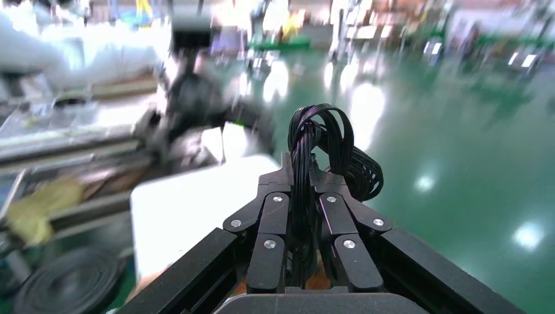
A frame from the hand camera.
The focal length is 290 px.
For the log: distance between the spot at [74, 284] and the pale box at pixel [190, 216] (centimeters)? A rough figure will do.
Estimated: 46 centimeters.
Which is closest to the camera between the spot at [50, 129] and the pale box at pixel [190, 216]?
The pale box at pixel [190, 216] is in front.
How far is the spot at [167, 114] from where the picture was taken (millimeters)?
It's 327 millimeters away.
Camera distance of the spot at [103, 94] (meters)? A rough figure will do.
Looks like 1.69 meters.
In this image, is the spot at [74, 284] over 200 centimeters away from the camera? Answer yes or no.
No.
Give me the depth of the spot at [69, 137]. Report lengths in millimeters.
The camera is 1225 millimeters from the spot at [69, 137].
